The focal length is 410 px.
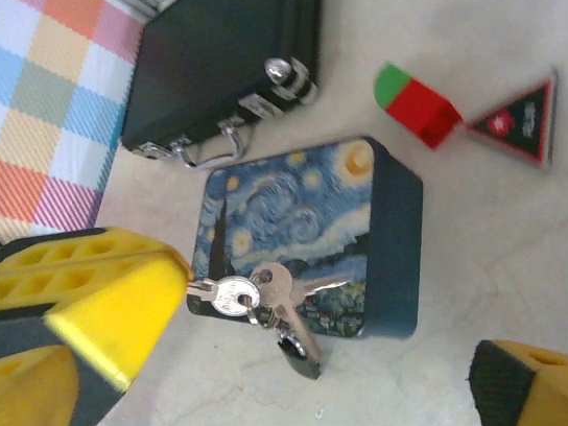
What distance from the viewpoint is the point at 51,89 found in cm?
69.6

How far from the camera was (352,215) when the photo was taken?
10.18 inches

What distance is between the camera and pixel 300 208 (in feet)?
0.947

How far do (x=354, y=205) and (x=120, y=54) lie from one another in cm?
70.7

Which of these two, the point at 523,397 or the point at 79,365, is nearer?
the point at 523,397

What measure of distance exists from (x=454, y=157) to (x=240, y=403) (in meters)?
0.281

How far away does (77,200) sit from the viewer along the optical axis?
737 millimetres

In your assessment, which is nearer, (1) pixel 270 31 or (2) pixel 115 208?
(1) pixel 270 31

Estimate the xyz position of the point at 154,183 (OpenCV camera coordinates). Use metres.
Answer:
(-0.189, -0.043, 0.589)

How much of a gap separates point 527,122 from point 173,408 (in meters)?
0.418

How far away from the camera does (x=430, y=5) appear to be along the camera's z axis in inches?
13.95

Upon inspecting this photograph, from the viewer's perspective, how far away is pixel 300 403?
0.335 meters

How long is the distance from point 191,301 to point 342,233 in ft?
0.503

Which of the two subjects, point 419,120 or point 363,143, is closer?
point 363,143

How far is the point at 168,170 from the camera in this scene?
1.873 feet

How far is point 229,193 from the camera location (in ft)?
1.131

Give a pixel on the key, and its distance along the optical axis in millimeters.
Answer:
[199, 289], 135 millimeters

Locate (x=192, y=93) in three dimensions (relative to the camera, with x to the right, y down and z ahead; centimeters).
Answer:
(-10.2, -13.3, 45.1)
